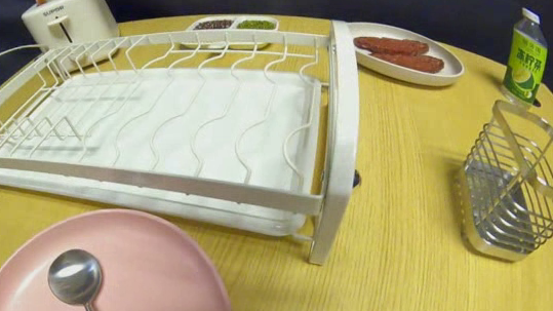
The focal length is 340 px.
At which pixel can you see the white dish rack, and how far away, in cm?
[165, 134], 31.8 cm

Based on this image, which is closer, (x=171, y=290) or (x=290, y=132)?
(x=171, y=290)

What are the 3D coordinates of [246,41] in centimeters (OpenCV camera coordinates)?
(-2.3, -14.7, 35.9)

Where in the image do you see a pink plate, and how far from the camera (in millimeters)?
[145,310], 177 millimeters

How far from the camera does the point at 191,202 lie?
0.243 metres

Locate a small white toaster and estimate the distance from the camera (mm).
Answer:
(70, 13), 403 mm

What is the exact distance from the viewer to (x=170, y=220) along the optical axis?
0.791ft

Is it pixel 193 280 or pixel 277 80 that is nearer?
pixel 193 280

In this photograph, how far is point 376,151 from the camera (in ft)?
1.035

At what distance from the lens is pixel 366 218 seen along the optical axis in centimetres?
25.0

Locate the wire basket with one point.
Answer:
(519, 181)

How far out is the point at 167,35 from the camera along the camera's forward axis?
359 mm

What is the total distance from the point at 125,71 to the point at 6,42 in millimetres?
665

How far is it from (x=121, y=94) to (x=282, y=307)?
13.69 inches

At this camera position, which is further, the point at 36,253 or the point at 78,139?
the point at 78,139

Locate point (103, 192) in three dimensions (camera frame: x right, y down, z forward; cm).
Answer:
(-14.6, 3.2, 25.7)

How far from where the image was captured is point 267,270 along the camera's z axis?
213 mm

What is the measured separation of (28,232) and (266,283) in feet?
0.733

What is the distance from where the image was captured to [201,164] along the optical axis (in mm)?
275

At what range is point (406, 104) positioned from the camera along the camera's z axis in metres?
0.388

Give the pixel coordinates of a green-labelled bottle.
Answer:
(525, 60)

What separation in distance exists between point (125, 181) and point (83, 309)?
0.108m
